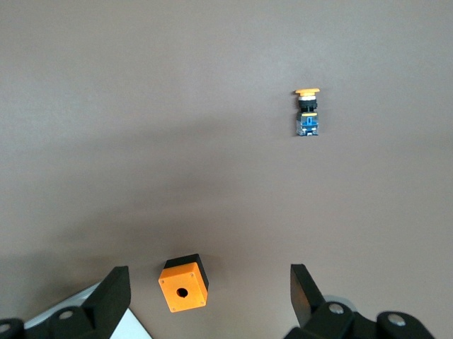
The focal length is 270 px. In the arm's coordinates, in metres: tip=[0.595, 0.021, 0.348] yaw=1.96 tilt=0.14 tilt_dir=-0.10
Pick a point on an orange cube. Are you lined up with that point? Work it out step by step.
Orange cube: at (185, 284)
Going straight down, the gripper lands at: (233, 156)
Gap right in the image ≈ -0.090 m
Gap up in the image ≈ -0.232 m
Image right, in the arm's axes = (cos(yaw), sin(yaw)) = (cos(1.96), sin(1.96)) = (-0.379, 0.925)
Image up, in the arm's axes = (-sin(yaw), cos(yaw)) = (-0.925, -0.379)
Move = gap right * image right + gap up * image up = -0.090 * (-0.379, 0.925) + (-0.232) * (-0.925, -0.379) = (0.249, 0.005) m
Target = tip + move = (0.595, 0.021) + (0.249, 0.005) = (0.844, 0.026) m
Distance to move = sqrt(0.249^2 + 0.005^2) = 0.249 m
Lined up (within 0.02 m)? 0.249 >= 0.02, so no
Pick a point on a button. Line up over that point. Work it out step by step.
Button: at (308, 114)
Going straight down, the gripper lands at: (233, 156)
Gap right in the image ≈ 0.127 m
Gap up in the image ≈ 0.078 m
Image right, in the arm's axes = (cos(yaw), sin(yaw)) = (cos(1.96), sin(1.96)) = (-0.379, 0.925)
Image up, in the arm's axes = (-sin(yaw), cos(yaw)) = (-0.925, -0.379)
Move = gap right * image right + gap up * image up = 0.127 * (-0.379, 0.925) + 0.078 * (-0.925, -0.379) = (-0.120, 0.088) m
Target = tip + move = (0.595, 0.021) + (-0.120, 0.088) = (0.475, 0.109) m
Distance to move = sqrt((-0.120)^2 + 0.088^2) = 0.149 m
Lined up to begin with (within 0.02 m)? 0.149 >= 0.02, so no
